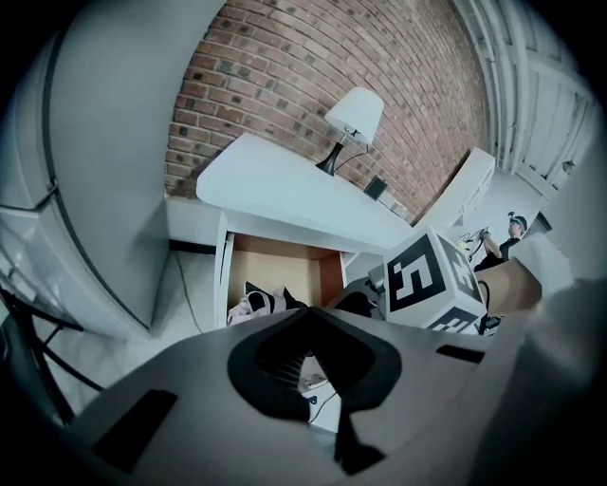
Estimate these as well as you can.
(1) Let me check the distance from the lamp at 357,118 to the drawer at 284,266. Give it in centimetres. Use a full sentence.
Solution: The distance of the lamp at 357,118 from the drawer at 284,266 is about 55.7 centimetres.
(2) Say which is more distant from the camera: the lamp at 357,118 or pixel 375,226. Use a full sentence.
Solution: When the lamp at 357,118 and pixel 375,226 are compared by camera distance, the farther is the lamp at 357,118.
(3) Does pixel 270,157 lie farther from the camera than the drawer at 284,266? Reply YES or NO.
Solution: NO.
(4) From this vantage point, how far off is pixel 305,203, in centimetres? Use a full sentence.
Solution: Pixel 305,203 has a depth from the camera of 19.7 centimetres.
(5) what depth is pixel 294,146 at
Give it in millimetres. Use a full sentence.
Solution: Pixel 294,146 is at a depth of 613 millimetres.
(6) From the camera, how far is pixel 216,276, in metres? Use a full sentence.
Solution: Measured from the camera, pixel 216,276 is 0.269 metres away.
